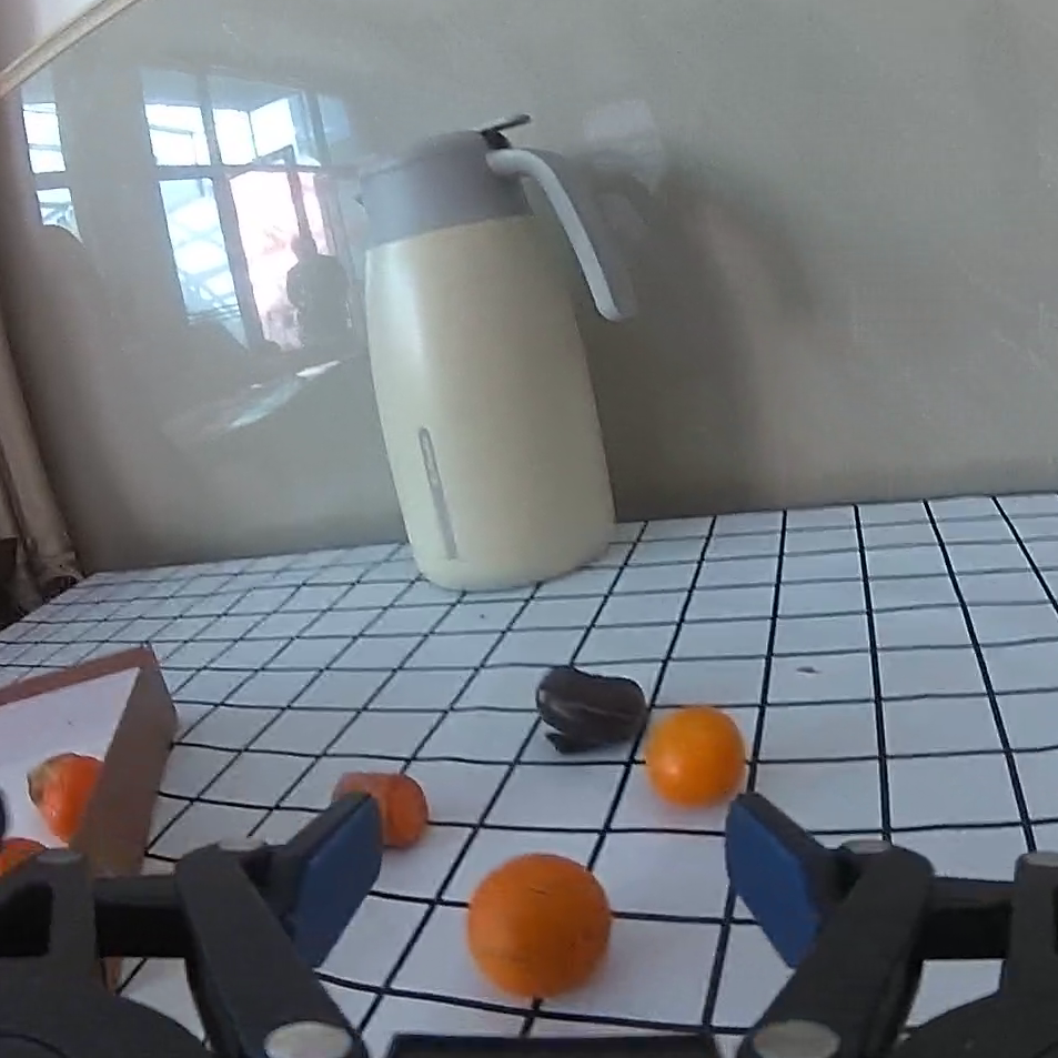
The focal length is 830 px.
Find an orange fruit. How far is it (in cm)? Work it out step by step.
Location: (541, 914)
Endpoints: (466, 925), (611, 925)
Size in pixels = 611 - 466 = 145 px
Physical size ≈ 3.8 cm
Distance = focal length × physical size / size in pixels = 830 × 3.8 / 145 = 21.8 cm
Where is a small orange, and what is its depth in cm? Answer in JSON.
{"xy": [60, 783], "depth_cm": 29.9}
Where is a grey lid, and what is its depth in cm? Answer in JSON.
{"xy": [442, 187], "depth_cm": 41.6}
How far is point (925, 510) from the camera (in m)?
0.486
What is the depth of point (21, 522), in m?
0.747
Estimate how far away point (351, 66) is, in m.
0.517
